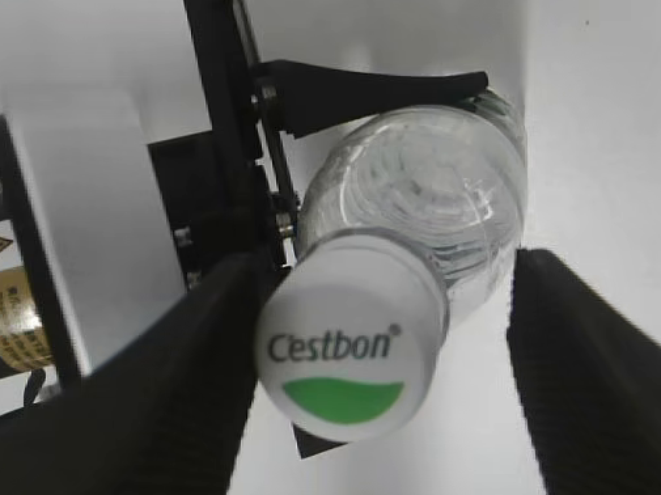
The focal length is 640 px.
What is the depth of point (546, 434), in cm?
10.1
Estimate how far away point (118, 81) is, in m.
0.29
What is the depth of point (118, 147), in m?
0.12
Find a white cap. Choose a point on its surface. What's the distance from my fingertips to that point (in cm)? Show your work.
Where the fingertips would meet: at (386, 299), depth ≈ 12.1 cm
White cap: at (351, 333), depth ≈ 10.7 cm
Forward = object depth - fingertip depth = 10.7 - 12.1 = -1.4 cm
Right of the fingertips ≈ -0.6 cm
Down from the fingertips ≈ 0.3 cm
Straight-line distance = √(forward² + right² + down²) = √((-1.4)² + (-0.6)² + 0.3²) = 1.6 cm
